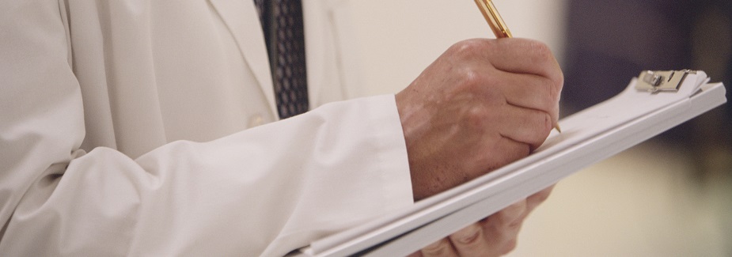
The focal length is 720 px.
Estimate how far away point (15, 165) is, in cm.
47.1
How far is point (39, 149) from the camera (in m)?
0.478
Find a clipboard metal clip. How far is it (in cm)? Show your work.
Position in the image: (661, 80)
Edges: (635, 84), (695, 73)
Apparent span = sqrt((695 - 635)^2 + (84 - 73)^2) = 61 px
Real span ≈ 5.0 cm
Distance from the camera = focal length * real span / apparent span = 720 * 5.0 / 61 = 59.0 cm
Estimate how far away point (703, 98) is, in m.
0.528
